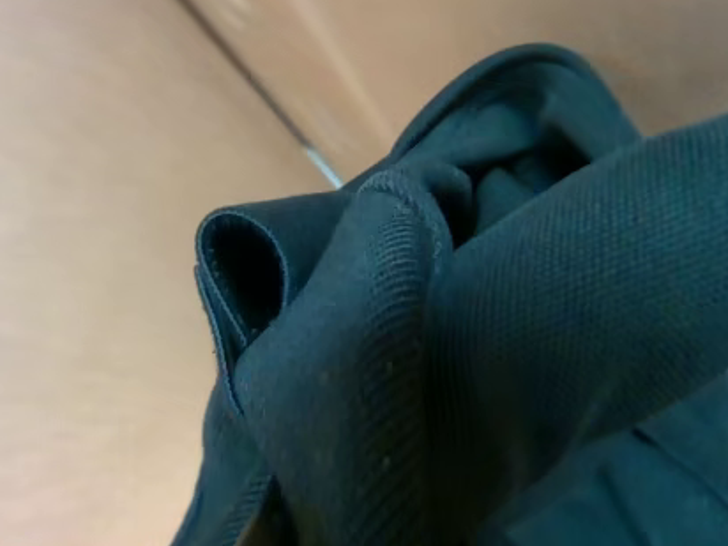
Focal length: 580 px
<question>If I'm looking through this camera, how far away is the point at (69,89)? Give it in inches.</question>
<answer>12.7 in</answer>
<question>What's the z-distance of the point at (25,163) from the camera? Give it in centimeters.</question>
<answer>30.6 cm</answer>
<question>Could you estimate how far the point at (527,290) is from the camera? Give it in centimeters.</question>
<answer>9.7 cm</answer>
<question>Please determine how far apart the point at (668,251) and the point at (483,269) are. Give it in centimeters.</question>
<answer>3.0 cm</answer>
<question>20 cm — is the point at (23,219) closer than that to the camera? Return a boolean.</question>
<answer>False</answer>
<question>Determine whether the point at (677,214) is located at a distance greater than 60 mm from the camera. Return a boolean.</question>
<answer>True</answer>
